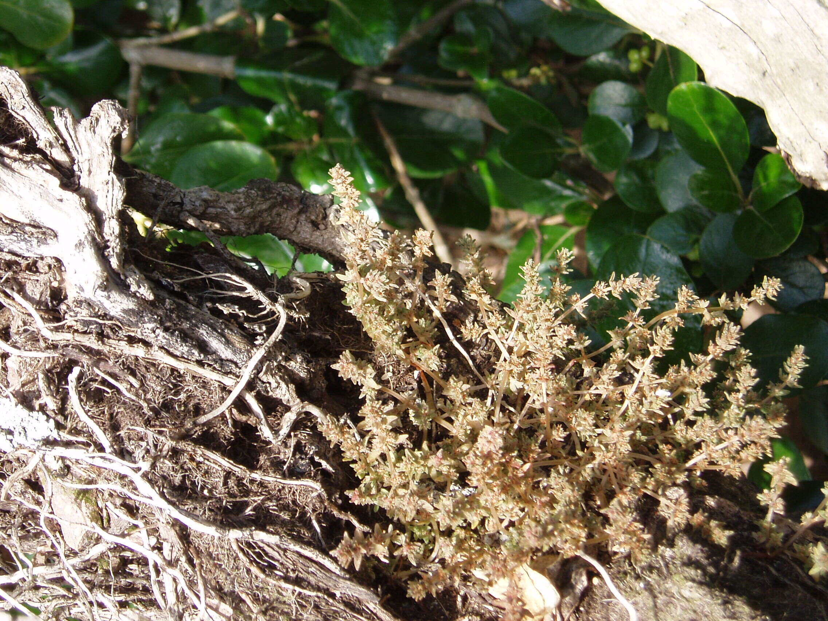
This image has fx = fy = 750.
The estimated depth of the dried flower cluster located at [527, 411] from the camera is 8.8 inches.
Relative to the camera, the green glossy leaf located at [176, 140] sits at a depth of 12.9 inches.
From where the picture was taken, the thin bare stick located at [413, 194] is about 15.5 inches away.
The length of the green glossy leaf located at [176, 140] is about 1.9 inches.
